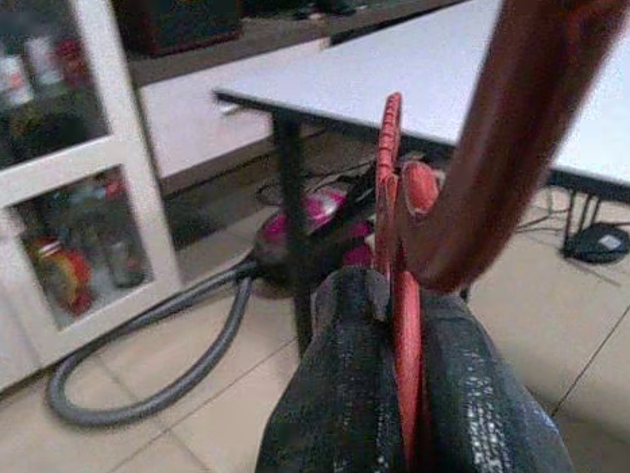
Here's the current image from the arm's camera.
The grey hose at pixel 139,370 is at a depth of 1.131 m.
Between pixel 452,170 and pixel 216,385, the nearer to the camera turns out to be pixel 452,170.
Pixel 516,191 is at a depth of 0.055 m.
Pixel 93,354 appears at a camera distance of 1.174 m.
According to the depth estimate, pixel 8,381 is 1.062 m from the camera.
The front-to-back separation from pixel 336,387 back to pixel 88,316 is 1.074 m.
